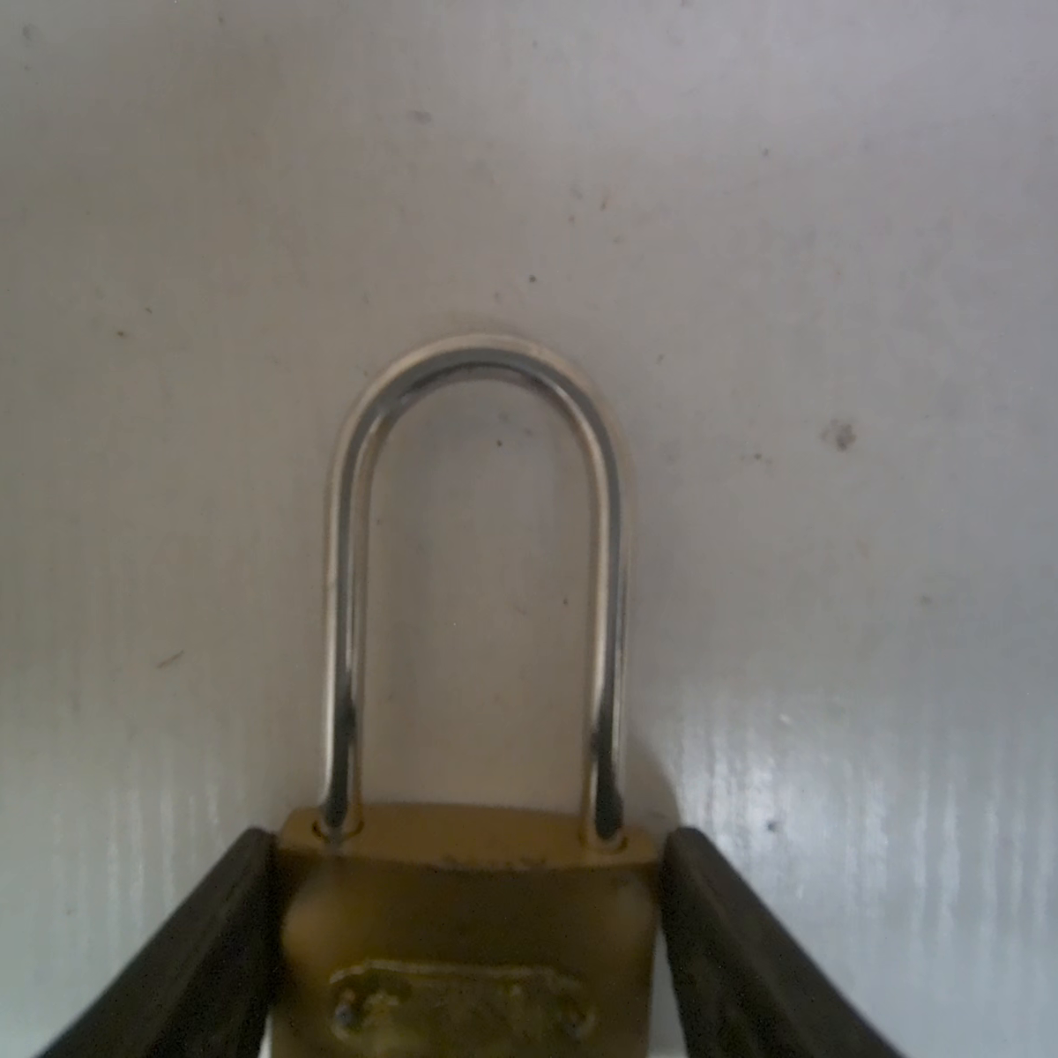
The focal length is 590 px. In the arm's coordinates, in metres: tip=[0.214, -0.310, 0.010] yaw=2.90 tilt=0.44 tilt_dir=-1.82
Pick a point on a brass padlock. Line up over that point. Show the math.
Brass padlock: at (468, 924)
Going straight down, the gripper lands at: (469, 870)
Error right in the image ≈ 0.000 m
Error up in the image ≈ 0.001 m
Image right, in the arm's axes = (cos(yaw), sin(yaw)) = (cos(2.90), sin(2.90)) = (-0.971, 0.239)
Image up, in the arm's axes = (-sin(yaw), cos(yaw)) = (-0.239, -0.971)
Move = error right × image right + error up × image up = 0.000 × (-0.971, 0.239) + 0.001 × (-0.239, -0.971) = (0.000, -0.001) m
Target = tip + move = (0.214, -0.310) + (0.000, -0.001) = (0.214, -0.311) m
Length of the move = √(0.000² + (-0.001)²) = 0.001 m
Lined up before the move (within 0.02 m)? 0.001 < 0.02, so yes
